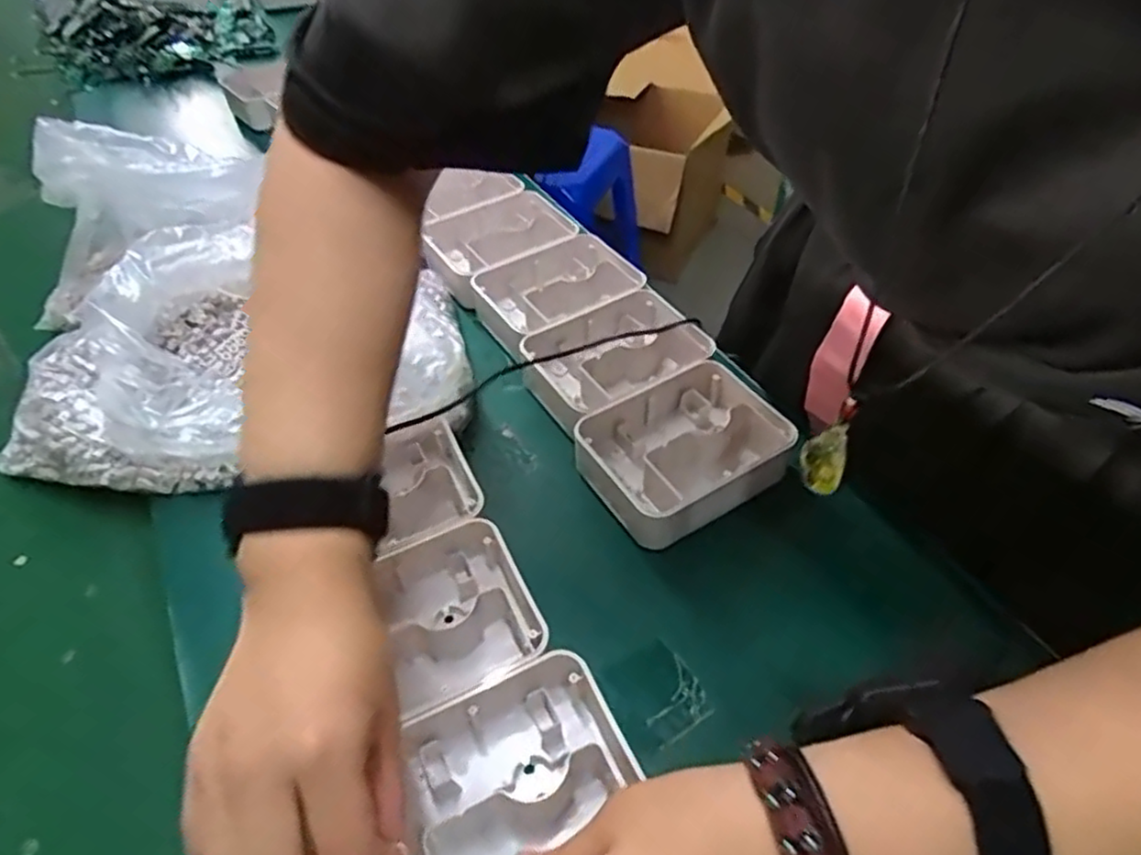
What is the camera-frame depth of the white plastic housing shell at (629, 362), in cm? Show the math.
Opposite edges: (532, 395), (677, 311)
True span across the view ~ 13.2 cm
Apparent span = sqrt((677 - 532)**2 + (395 - 311)**2) = 168 px
Focal length ~ 700 px
Depth = focal length * true span / apparent span = 700 * 13.2 / 168 = 55.0 cm
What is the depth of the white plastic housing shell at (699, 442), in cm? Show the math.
Opposite edges: (603, 503), (773, 407)
True span across the view ~ 13.5 cm
Apparent span = sqrt((773 - 603)**2 + (503 - 407)**2) = 195 px
Depth = focal length * true span / apparent span = 700 * 13.5 / 195 = 48.5 cm
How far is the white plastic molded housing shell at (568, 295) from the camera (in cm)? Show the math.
Opposite edges: (483, 325), (613, 249)
True span across the view ~ 13.2 cm
Apparent span = sqrt((613 - 483)**2 + (325 - 249)**2) = 151 px
Depth = focal length * true span / apparent span = 700 * 13.2 / 151 = 61.2 cm
